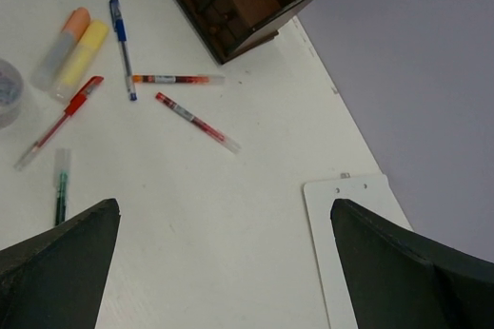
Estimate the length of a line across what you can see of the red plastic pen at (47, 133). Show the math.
Real size ~ 14.5 cm
Opposite edges: (16, 169), (99, 76)
Size in pixels = sqrt((99 - 16)**2 + (169 - 76)**2) = 125 px
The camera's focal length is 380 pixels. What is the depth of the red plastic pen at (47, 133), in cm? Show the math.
Depth = focal length * real size / size in pixels = 380 * 14.5 / 125 = 44.1 cm
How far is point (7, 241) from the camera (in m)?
0.368
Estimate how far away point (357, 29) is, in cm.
63.7
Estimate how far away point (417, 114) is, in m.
0.625
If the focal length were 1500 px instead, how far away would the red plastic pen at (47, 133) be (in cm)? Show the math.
Depth = focal length * real size / size in pixels = 1500 * 14.5 / 125 = 174.0 cm
